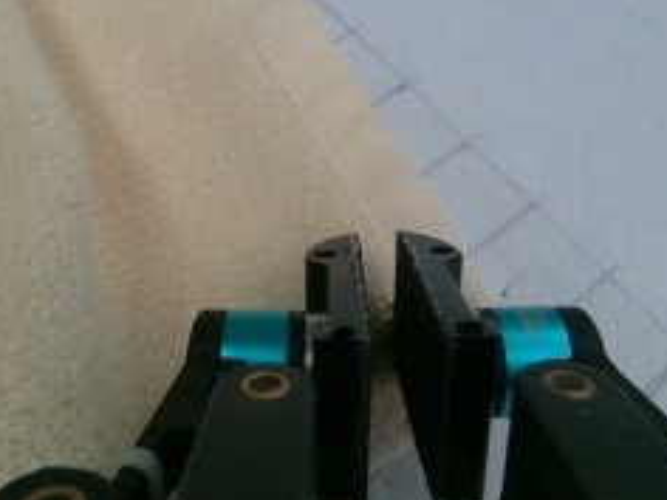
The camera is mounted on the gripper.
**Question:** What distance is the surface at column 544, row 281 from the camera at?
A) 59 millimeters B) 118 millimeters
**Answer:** B) 118 millimeters

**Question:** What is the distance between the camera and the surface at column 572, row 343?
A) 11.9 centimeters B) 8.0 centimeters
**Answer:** B) 8.0 centimeters

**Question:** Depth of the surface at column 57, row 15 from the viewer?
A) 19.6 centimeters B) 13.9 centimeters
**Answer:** B) 13.9 centimeters

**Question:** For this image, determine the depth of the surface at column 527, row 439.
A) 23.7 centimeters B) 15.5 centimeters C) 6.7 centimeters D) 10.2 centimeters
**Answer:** C) 6.7 centimeters

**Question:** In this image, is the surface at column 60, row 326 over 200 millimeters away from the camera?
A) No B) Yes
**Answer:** A) No

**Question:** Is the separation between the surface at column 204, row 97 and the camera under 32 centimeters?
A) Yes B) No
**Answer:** A) Yes

